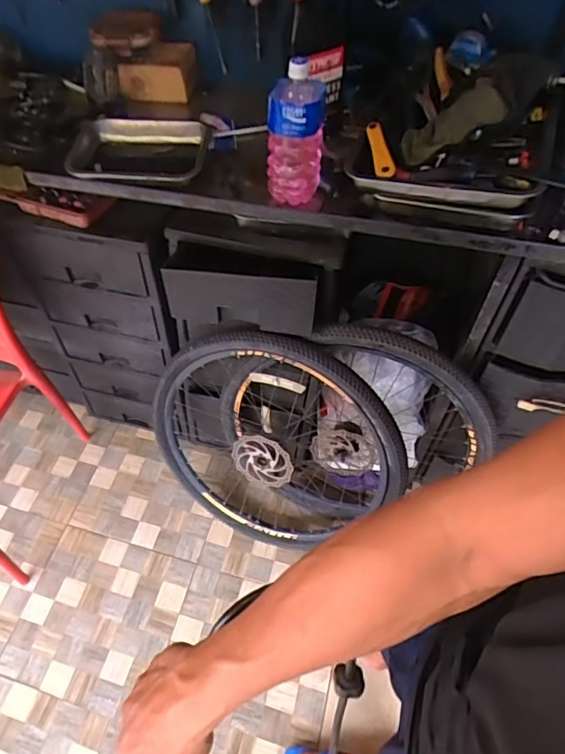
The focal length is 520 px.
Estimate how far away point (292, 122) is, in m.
0.798
